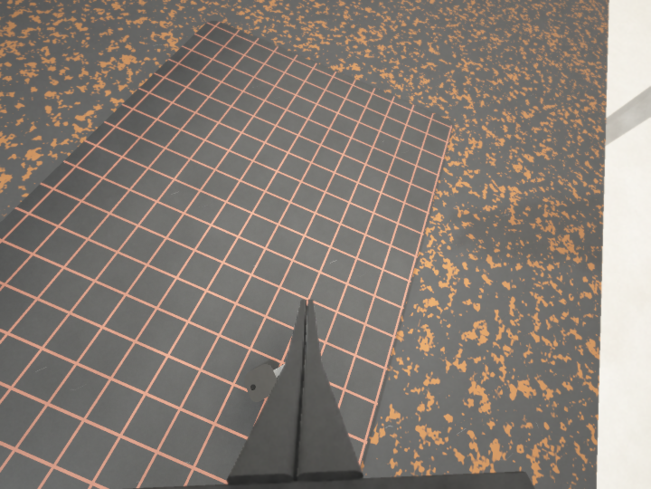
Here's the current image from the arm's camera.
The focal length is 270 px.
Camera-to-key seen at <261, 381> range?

I'd say 208 mm.

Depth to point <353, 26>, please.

Looks like 396 mm.

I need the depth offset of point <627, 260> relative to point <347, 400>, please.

That's about 1209 mm.

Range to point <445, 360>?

Looks like 240 mm.

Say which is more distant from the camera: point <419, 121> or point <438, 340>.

Point <419, 121>, it's more distant.

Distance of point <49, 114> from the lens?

I'd say 269 mm.

